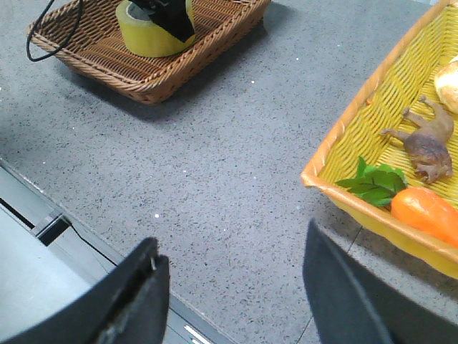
1. pos of the toy animal relative to cam, x forward, y left, z up, in cm
(35.7, -20.1, 1.9)
2. In cm, what are the coordinates of the tape in a camera-aligned frame (x forward, y left, z up) whose origin is the gripper's fingertip point?
(37.9, 11.4, 21.0)
